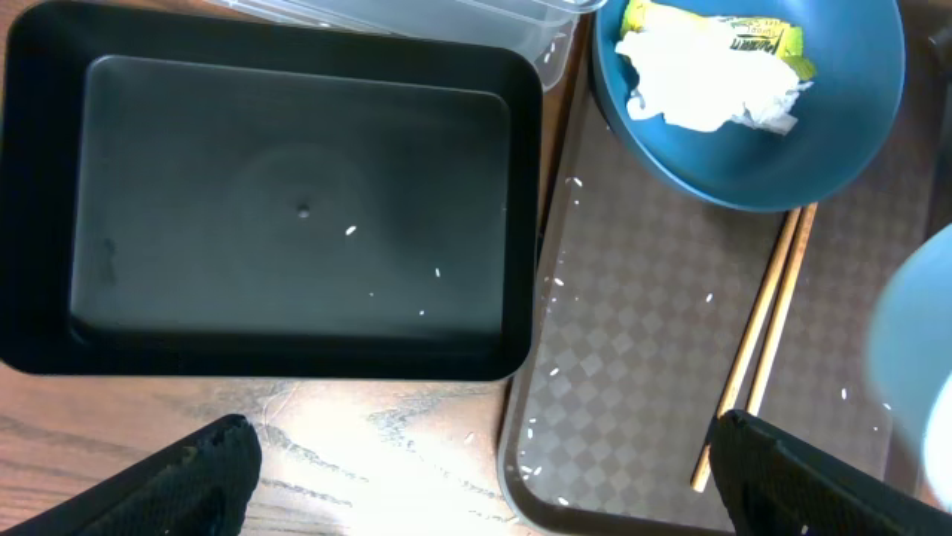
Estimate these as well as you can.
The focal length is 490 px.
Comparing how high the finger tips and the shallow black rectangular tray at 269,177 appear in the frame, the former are lower.
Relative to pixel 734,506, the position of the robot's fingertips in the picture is higher.
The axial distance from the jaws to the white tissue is 9.6 inches.
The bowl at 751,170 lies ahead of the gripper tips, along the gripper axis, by 9.9 inches.
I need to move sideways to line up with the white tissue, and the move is 5.5 inches to the right.
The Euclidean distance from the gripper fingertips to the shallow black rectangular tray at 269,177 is 9.7 inches.
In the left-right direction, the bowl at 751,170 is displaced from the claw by 7.3 inches to the right.
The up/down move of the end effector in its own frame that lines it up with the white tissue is 1.7 inches up.
